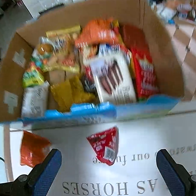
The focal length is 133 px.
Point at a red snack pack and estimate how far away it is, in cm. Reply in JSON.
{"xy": [106, 146], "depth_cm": 23.5}
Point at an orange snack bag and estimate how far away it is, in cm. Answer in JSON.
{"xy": [31, 151], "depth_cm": 24.1}
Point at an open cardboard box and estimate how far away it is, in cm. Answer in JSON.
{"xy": [8, 80], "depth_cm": 24.3}
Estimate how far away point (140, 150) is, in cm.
24.2
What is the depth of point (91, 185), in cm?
24.4
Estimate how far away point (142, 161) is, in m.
0.24
